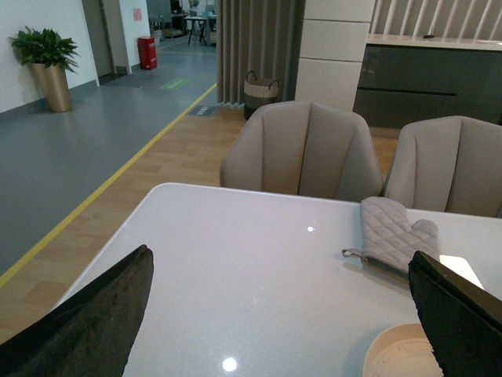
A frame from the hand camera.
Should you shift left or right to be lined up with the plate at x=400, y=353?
right
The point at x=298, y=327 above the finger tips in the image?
no
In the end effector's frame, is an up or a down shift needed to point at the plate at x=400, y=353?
down
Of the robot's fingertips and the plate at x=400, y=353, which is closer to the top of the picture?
the robot's fingertips
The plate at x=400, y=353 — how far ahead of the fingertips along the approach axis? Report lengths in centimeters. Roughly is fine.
18
